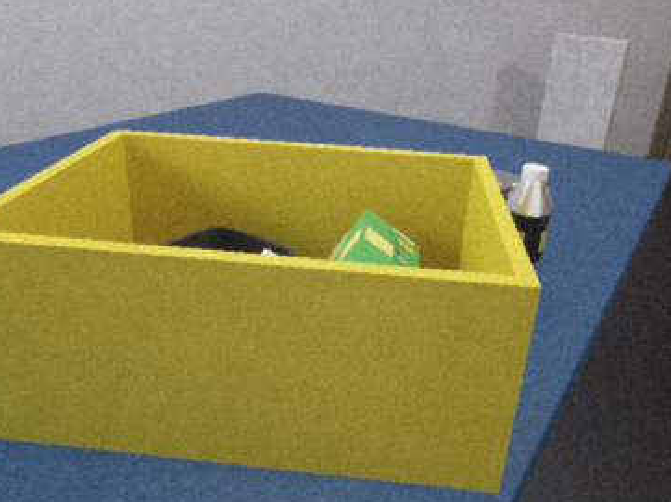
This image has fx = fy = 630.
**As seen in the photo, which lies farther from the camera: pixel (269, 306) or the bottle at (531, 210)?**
The bottle at (531, 210).

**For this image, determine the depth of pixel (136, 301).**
424 millimeters.

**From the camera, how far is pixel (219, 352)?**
434 millimeters.

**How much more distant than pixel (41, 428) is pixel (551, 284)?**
298 millimeters.

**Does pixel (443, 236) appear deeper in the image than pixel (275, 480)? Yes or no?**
Yes.

